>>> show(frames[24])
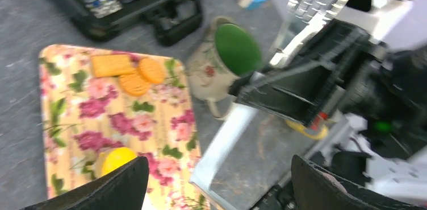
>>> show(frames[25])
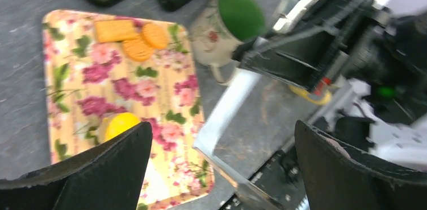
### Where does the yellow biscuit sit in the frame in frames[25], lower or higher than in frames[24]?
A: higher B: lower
A

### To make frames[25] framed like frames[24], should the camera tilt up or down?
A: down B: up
B

